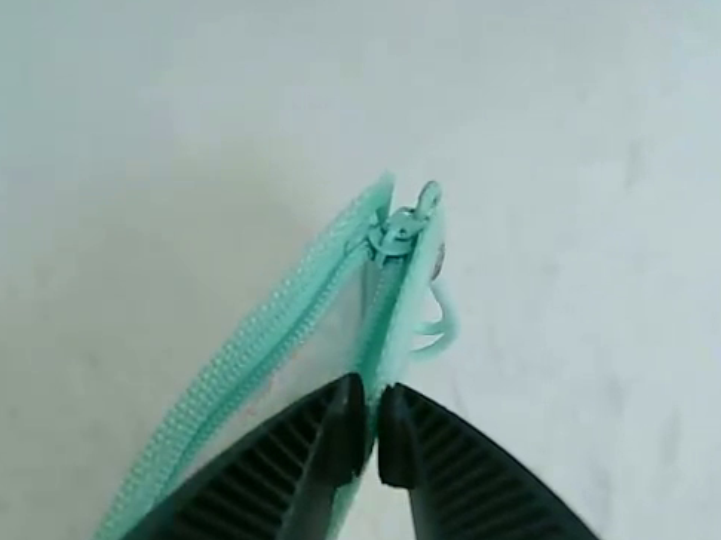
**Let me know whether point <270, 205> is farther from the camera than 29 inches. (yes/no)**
no

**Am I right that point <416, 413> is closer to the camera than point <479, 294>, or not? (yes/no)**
yes

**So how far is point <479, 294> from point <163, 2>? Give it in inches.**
~9.0 inches

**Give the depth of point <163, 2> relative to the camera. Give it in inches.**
~14.7 inches

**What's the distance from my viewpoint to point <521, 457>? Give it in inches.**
~12.2 inches

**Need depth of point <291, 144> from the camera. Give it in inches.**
~13.8 inches

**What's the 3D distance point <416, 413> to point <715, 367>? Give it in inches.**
~10.1 inches

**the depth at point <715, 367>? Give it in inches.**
~12.6 inches

